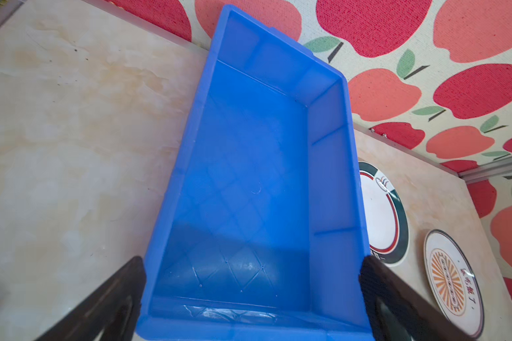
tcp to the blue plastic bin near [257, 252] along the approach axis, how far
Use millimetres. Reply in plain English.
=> Moving straight along its axis, the tool tip reaches the level of the blue plastic bin near [257, 252] after 130 mm.
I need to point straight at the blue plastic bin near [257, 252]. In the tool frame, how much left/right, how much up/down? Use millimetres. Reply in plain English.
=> In the tool frame, pointing the fingers straight at the blue plastic bin near [257, 252] calls for a shift of 7 mm right and 159 mm down.
